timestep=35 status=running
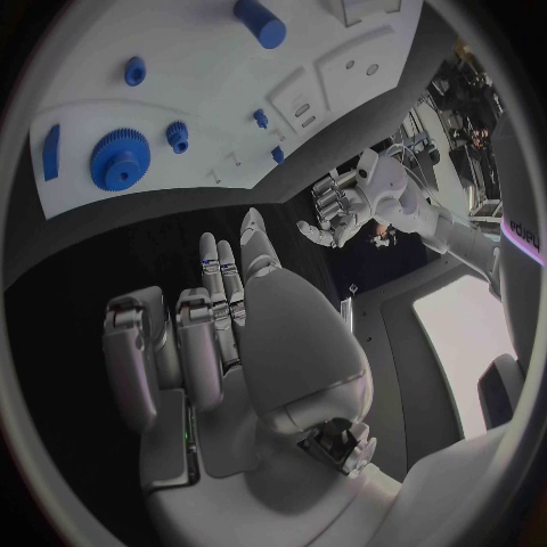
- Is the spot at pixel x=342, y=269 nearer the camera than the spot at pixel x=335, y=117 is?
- No
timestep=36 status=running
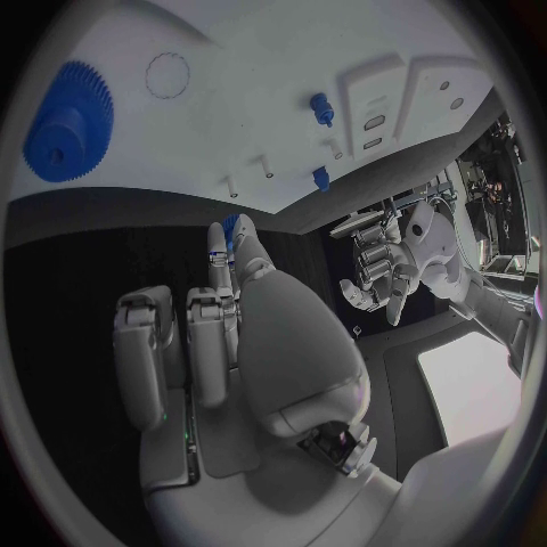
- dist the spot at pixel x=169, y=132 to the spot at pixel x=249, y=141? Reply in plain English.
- The 3D distance between the spot at pixel x=169, y=132 and the spot at pixel x=249, y=141 comes to 2.5 inches.
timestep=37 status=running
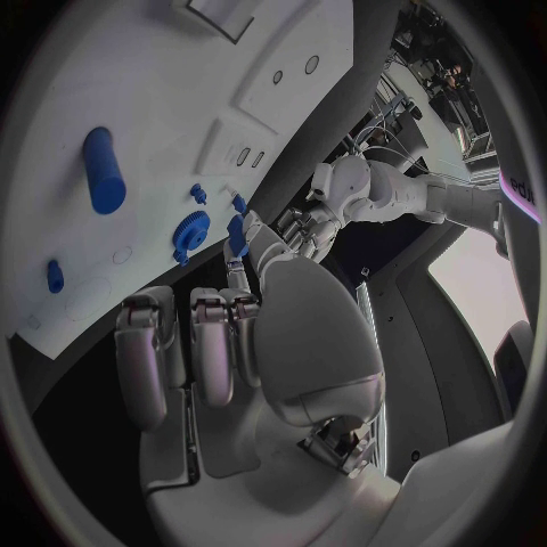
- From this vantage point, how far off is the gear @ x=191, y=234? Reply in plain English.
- The gear @ x=191, y=234 has a depth from the camera of 7.7 inches.
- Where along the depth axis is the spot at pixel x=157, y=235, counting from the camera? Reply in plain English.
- The spot at pixel x=157, y=235 is at a depth of 6.1 inches.
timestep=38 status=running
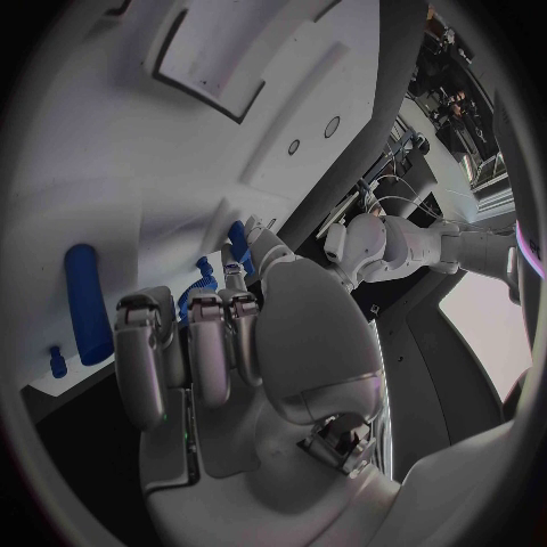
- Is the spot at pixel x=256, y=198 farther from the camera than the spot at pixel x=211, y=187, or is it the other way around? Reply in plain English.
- Checking the spot at pixel x=256, y=198 against the spot at pixel x=211, y=187, the farther from the camera turns out to be the spot at pixel x=256, y=198.
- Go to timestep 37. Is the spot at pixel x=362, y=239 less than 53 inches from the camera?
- No
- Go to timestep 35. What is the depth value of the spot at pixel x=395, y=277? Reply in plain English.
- The distance between the lens and the spot at pixel x=395, y=277 is 99.4 inches.
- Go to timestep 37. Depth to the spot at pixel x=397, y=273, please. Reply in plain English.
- The spot at pixel x=397, y=273 is at a depth of 88.5 inches.
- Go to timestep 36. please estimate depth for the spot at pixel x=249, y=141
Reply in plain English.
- Looking through the camera, the spot at pixel x=249, y=141 is about 4.3 inches away.
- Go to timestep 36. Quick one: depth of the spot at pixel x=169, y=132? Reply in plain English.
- The estimated depth of the spot at pixel x=169, y=132 from the camera is 2.8 inches.
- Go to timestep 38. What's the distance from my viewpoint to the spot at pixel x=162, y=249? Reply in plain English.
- Relative to the camera, the spot at pixel x=162, y=249 sits at a depth of 3.8 inches.
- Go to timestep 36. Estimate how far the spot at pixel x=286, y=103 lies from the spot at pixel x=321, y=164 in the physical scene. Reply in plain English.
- distance from the spot at pixel x=321, y=164 to the spot at pixel x=286, y=103 is roughly 4.3 inches
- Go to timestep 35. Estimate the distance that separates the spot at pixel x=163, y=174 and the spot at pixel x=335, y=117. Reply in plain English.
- The distance of the spot at pixel x=163, y=174 from the spot at pixel x=335, y=117 is about 12.0 inches.
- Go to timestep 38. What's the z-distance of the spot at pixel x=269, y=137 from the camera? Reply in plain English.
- From where the picture was taken, the spot at pixel x=269, y=137 is about 3.7 inches away.
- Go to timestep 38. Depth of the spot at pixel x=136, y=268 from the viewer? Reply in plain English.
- From the lens, the spot at pixel x=136, y=268 is about 3.1 inches away.
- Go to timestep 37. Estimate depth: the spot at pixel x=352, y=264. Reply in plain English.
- The z-distance from the camera to the spot at pixel x=352, y=264 is 121.2 inches.
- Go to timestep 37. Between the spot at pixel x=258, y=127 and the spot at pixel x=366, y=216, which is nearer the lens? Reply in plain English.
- In the comparison between the spot at pixel x=366, y=216 and the spot at pixel x=258, y=127, the closer to the camera is the spot at pixel x=258, y=127.
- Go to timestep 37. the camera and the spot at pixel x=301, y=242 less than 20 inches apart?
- Yes
